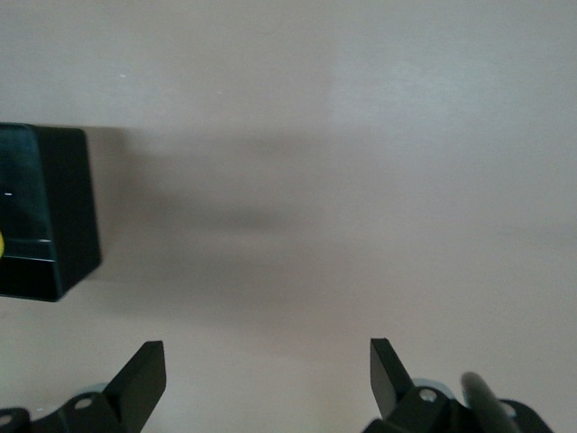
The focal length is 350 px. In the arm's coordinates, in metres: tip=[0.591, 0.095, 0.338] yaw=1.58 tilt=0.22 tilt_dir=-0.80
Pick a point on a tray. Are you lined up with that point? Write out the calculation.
Tray: at (46, 211)
Going straight down, the gripper lands at: (319, 196)
Gap right in the picture ~ -0.335 m
Gap up in the picture ~ -0.002 m
Picture right, in the arm's axes = (cos(yaw), sin(yaw)) = (cos(1.58), sin(1.58)) = (-0.009, 1.000)
Picture up, in the arm's axes = (-sin(yaw), cos(yaw)) = (-1.000, -0.009)
Move = gap right * picture right + gap up * picture up = -0.335 * (-0.009, 1.000) + (-0.002) * (-1.000, -0.009) = (0.005, -0.335) m
Target = tip + move = (0.591, 0.095) + (0.005, -0.335) = (0.596, -0.240) m
Length of the move = sqrt(0.005**2 + (-0.335)**2) = 0.335 m
Lined up (within 0.02 m)? 0.335 >= 0.02, so no
